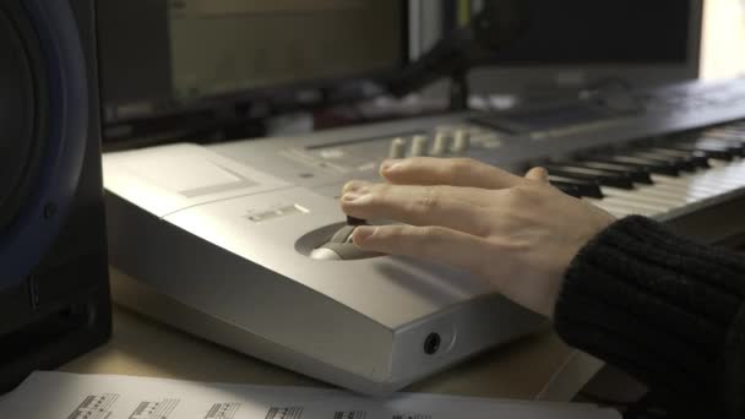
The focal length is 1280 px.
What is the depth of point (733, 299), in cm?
83.0
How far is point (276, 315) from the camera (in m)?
0.853
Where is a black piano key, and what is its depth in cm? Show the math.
Pixel: (641, 164)
Endpoints: (593, 156), (679, 172)
Apparent span = sqrt((679 - 593)^2 + (172 - 156)^2) = 87 px
Actual span: about 8.3 cm
Distance = focal length * actual span / apparent span = 1280 * 8.3 / 87 = 122.1 cm
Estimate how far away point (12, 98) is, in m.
0.815
